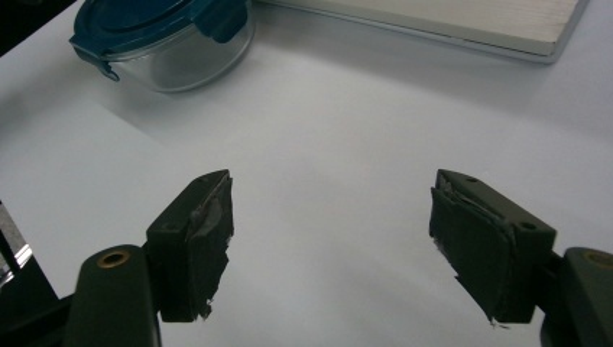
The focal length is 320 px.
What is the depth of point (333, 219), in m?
0.183
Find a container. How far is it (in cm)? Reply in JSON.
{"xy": [165, 44], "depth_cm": 21.4}
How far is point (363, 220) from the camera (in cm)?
17.7
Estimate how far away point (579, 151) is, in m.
0.164
